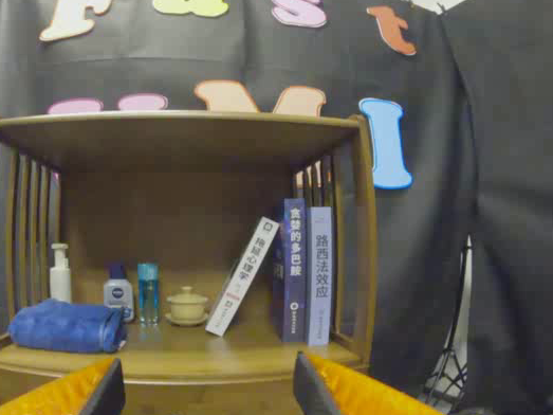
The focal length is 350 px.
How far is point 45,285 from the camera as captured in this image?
55.0cm

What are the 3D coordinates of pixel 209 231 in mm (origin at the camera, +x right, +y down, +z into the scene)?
(-147, 60, 755)

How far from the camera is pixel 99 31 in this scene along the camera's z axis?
79.9 cm

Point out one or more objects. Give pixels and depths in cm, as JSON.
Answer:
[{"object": "wooden cabinet", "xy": [174, 230], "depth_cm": 73.5}]

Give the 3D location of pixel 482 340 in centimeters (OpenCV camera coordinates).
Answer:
(79.5, 52.9, 103.1)

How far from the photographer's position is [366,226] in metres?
0.485

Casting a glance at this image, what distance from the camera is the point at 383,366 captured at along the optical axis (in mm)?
1009

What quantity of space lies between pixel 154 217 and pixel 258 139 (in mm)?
326

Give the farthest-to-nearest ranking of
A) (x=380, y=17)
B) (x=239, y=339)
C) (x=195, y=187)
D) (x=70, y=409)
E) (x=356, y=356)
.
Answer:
1. (x=380, y=17)
2. (x=195, y=187)
3. (x=239, y=339)
4. (x=356, y=356)
5. (x=70, y=409)

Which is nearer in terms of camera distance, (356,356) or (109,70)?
(356,356)

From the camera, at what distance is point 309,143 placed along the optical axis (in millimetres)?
598

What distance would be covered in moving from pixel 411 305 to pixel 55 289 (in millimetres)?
1008

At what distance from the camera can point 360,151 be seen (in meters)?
0.522

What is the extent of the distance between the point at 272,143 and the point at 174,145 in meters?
0.166

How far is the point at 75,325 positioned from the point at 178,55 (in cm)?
83.3

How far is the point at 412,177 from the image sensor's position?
41.40 inches

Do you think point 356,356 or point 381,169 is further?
point 381,169

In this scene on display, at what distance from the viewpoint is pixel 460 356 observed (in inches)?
45.07
